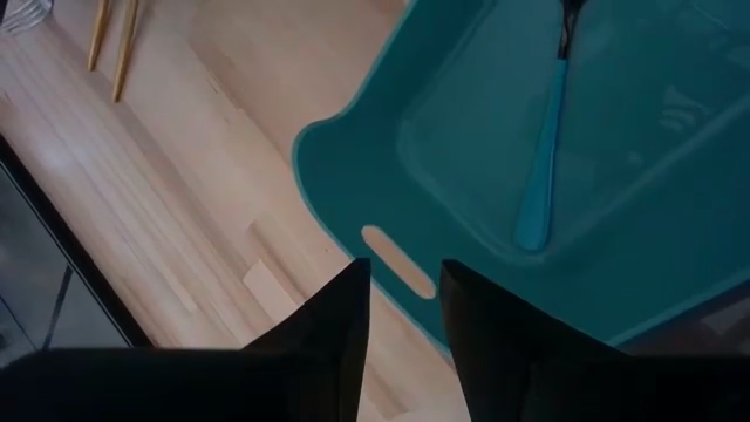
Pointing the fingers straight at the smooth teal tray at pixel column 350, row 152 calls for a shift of 2.4 centimeters to the left and 1.9 centimeters up.
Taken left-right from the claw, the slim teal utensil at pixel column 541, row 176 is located 7.6 centimeters to the right.
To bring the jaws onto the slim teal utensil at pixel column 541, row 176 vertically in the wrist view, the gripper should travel 0.7 centimeters up.
